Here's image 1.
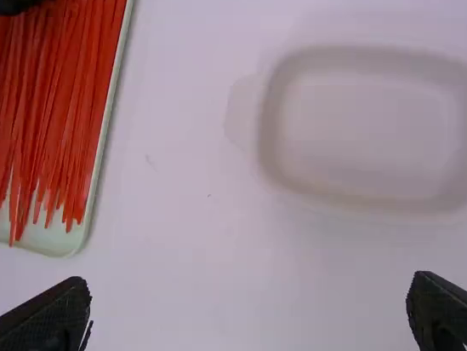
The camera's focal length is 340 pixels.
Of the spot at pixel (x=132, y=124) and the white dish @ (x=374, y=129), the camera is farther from the spot at pixel (x=132, y=124).
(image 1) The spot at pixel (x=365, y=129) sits 30 centimeters from the camera.
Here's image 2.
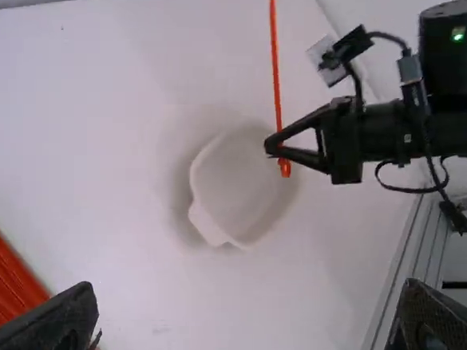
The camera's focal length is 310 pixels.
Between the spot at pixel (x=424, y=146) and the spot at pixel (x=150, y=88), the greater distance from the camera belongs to the spot at pixel (x=150, y=88).
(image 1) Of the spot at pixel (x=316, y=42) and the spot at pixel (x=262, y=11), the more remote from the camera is the spot at pixel (x=262, y=11).
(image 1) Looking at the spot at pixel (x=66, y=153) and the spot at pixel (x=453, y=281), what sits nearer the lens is the spot at pixel (x=453, y=281).
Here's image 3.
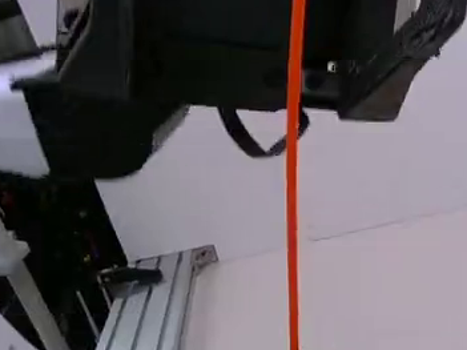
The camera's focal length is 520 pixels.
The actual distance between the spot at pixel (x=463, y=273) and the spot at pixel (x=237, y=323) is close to 35 centimeters.
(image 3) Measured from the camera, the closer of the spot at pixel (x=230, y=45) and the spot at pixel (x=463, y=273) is the spot at pixel (x=230, y=45).
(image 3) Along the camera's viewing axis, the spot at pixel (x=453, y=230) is 84 centimeters out.
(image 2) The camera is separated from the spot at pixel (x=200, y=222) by 36 centimeters.
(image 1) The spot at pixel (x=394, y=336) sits 29 centimeters from the camera.
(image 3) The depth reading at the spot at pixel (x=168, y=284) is 87 centimeters.
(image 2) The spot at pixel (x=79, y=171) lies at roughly 34 centimeters from the camera.
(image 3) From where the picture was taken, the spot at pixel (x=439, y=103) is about 82 centimeters away.
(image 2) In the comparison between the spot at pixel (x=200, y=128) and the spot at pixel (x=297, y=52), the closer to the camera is the spot at pixel (x=200, y=128).
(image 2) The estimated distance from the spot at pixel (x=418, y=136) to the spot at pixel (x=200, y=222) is 24 centimeters.
